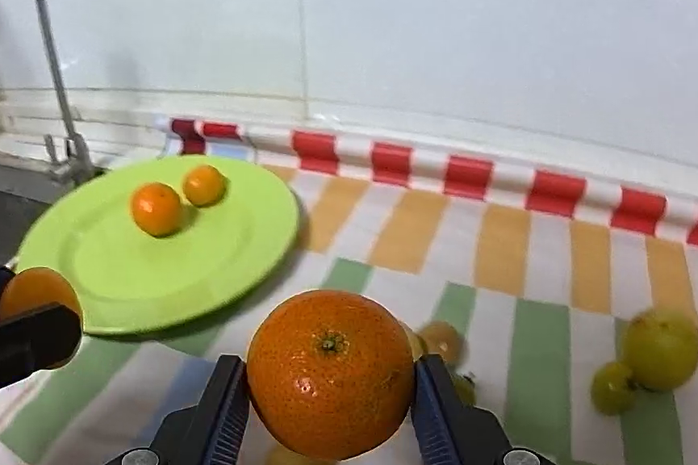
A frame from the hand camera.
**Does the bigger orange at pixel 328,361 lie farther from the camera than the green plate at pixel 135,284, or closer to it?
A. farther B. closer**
B

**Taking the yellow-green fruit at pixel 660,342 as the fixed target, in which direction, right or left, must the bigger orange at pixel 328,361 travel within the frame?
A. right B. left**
A

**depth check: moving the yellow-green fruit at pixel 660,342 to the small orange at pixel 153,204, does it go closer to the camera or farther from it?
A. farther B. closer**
A

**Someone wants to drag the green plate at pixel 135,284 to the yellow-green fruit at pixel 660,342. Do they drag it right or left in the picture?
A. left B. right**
B

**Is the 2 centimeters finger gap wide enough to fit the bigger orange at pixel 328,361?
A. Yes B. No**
B

